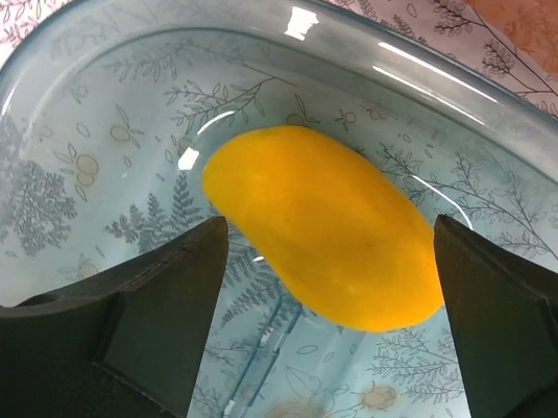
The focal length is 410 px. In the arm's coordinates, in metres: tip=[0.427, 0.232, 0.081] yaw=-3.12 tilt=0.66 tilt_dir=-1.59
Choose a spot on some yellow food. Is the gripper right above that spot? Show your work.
Yellow food: pixel (346, 241)
Going straight down, the gripper lands at: (329, 219)
Offset right in the picture ≈ 0.006 m
Offset up in the picture ≈ -0.008 m
Picture right, in the arm's axes = (cos(yaw), sin(yaw)) = (cos(-3.12), sin(-3.12)) = (-1.000, -0.022)
Picture up, in the arm's axes = (-sin(yaw), cos(yaw)) = (0.022, -1.000)
Move = offset right × picture right + offset up × picture up = 0.006 × (-1.000, -0.022) + (-0.008) × (0.022, -1.000) = (-0.006, 0.008) m
New position = tip + move = (0.427, 0.232) + (-0.006, 0.008) = (0.421, 0.240) m
Length of the move = √((-0.006)² + 0.008²) = 0.010 m
Lined up (within 0.02 m)? 0.010 < 0.02, so yes
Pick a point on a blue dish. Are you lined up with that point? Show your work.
Blue dish: pixel (161, 66)
Going straight down, the gripper lands at: (329, 219)
Offset right in the picture ≈ -0.080 m
Offset up in the picture ≈ 0.059 m
Picture right, in the arm's axes = (cos(yaw), sin(yaw)) = (cos(-3.12), sin(-3.12)) = (-1.000, -0.022)
Picture up, in the arm's axes = (-sin(yaw), cos(yaw)) = (0.022, -1.000)
Move = offset right × picture right + offset up × picture up = -0.080 × (-1.000, -0.022) + 0.059 × (0.022, -1.000) = (0.081, -0.057) m
New position = tip + move = (0.427, 0.232) + (0.081, -0.057) = (0.508, 0.175) m
Length of the move = √(0.081² + (-0.057)²) = 0.099 m
Lined up (within 0.02 m)? 0.099 ≥ 0.02, so no
